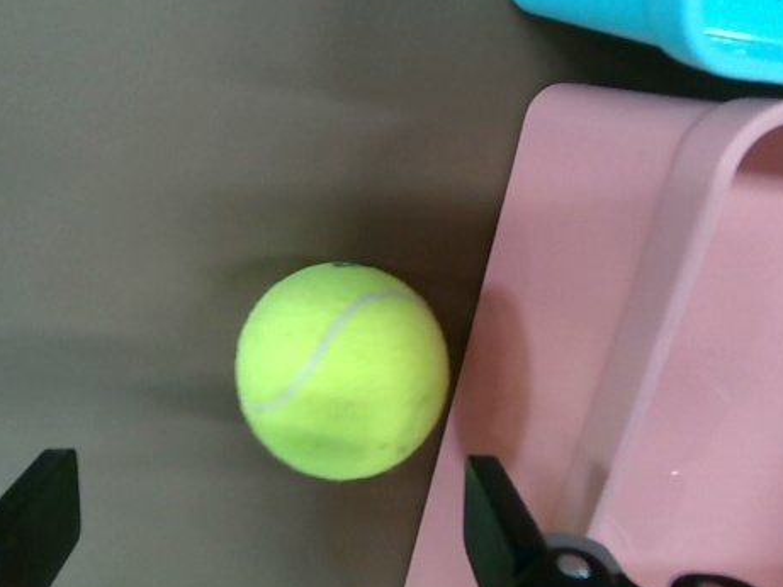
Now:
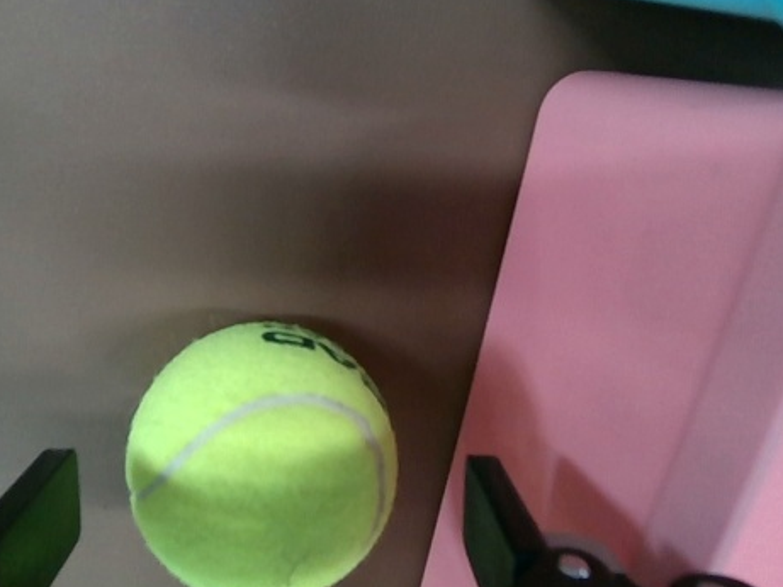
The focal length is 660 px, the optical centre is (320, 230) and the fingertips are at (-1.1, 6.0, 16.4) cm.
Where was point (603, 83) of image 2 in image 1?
[573, 93]
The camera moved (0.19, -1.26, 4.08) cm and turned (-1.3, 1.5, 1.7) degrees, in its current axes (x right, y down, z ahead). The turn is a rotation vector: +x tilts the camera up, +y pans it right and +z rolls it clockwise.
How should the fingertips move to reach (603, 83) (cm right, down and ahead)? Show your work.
Match in image 1: (573, 93)
Lens distortion: small
Corrected for the turn = (573, 93) rotated by (1.3, -1.5, -1.7) degrees = (550, 72)
Parallax in x = 550 − 603 = -53 px
Pixels from centre = 550 − 320 = 230 px
Depth = (focal length × move right − pixels from centre × move ahead) ÷ parallax = (660 × 0.19 − 230 × 4.08) ÷ (-53) = (125.4 − 938.4) ÷ (-53) = -813 ÷ (-53) = 15.3 cm
Right of the camera = (x − centre x) × depth ÷ focal length = (603 − 320) × 15.3 ÷ 660 = 6.6 cm
Down from the camera = (y − centre y) × depth ÷ focal length = (83 − 230) × 15.3 ÷ 660 = -3.4 cm
Offset = (right, down, depth) − fingertips = (6.6, -3.4, 15.3) − (-1.1, 6.0, 16.4) = (7.7, -9.4, -1.1) cm
Is that point where the fingertips would close? no
